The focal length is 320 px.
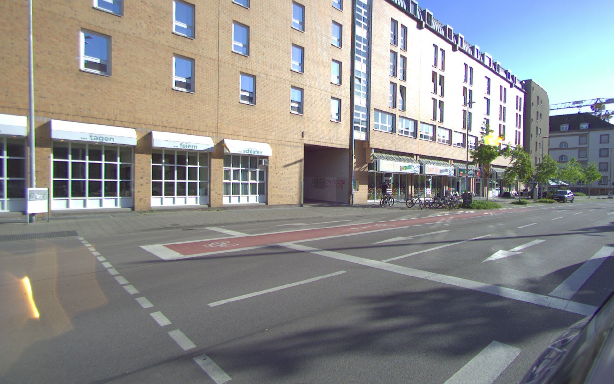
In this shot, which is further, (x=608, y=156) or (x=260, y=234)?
(x=608, y=156)

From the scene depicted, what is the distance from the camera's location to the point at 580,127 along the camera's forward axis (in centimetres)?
7693

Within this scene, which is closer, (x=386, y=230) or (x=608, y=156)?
(x=386, y=230)

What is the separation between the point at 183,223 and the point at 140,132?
5933 millimetres

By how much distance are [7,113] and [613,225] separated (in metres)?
24.6

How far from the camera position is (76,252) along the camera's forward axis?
24.0ft

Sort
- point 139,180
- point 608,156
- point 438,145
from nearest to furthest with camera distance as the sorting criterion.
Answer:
point 139,180 → point 438,145 → point 608,156

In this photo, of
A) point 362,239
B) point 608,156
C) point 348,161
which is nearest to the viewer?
point 362,239

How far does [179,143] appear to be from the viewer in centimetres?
1618

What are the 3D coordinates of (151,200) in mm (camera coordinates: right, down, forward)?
(-7625, 582, 15949)

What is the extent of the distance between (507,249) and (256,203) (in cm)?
1436

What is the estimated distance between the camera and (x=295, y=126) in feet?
70.7

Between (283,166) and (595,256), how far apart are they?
53.2 feet

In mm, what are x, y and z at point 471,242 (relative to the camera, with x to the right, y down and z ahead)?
(4708, 1467, 8882)

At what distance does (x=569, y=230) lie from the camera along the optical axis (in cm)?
1157

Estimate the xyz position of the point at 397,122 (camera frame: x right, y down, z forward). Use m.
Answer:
(8.76, -5.84, 29.43)

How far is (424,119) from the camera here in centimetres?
3257

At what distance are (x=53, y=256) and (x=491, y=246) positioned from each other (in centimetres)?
1047

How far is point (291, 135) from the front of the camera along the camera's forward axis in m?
21.4

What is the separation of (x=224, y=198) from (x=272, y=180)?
343 centimetres

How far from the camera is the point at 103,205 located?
47.9 ft

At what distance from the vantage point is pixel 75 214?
13724mm

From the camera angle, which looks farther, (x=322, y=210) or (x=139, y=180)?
(x=322, y=210)
